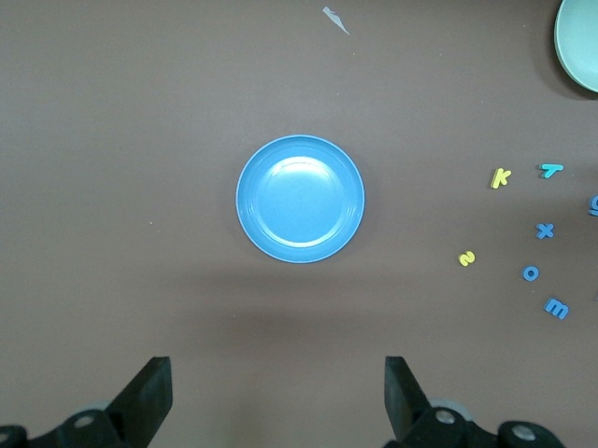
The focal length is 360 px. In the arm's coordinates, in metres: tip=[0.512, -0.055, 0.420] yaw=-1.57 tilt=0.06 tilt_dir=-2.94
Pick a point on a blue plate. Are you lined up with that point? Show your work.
Blue plate: at (300, 200)
Going straight down, the gripper lands at: (292, 229)
Error right in the image ≈ 0.013 m
Error up in the image ≈ 0.046 m
Image right, in the arm's axes = (cos(yaw), sin(yaw)) = (cos(-1.57), sin(-1.57)) = (0.001, -1.000)
Image up, in the arm's axes = (-sin(yaw), cos(yaw)) = (1.000, 0.001)
Move = error right * image right + error up * image up = 0.013 * (0.001, -1.000) + 0.046 * (1.000, 0.001) = (0.046, -0.013) m
New position = tip + move = (0.512, -0.055) + (0.046, -0.013) = (0.558, -0.068) m
Length of the move = sqrt(0.046^2 + (-0.013)^2) = 0.048 m
Lined up (within 0.02 m)? 0.048 >= 0.02, so no
